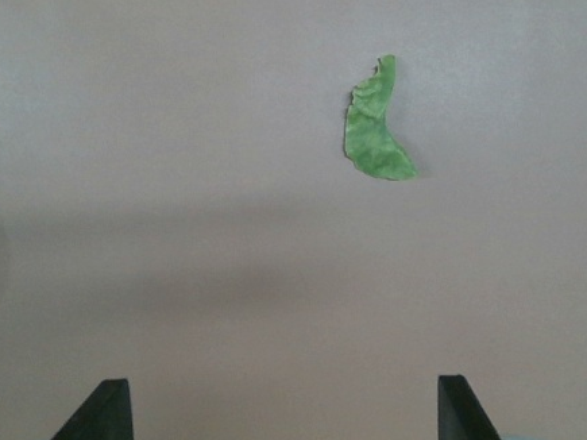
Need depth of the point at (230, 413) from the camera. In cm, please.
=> Around 68.1 cm.
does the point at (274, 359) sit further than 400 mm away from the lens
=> Yes.
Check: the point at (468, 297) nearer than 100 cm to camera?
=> Yes.
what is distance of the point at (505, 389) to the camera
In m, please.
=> Around 0.647 m.
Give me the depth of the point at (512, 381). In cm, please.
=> Around 64.4 cm.
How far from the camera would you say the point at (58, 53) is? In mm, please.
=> Around 617 mm.
